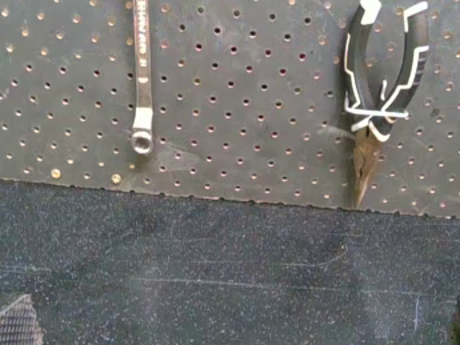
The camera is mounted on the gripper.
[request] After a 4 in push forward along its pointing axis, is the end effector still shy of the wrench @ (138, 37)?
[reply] yes
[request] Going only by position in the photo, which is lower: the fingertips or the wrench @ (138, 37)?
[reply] the fingertips
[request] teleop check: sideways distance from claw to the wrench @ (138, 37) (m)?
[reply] 0.086 m left
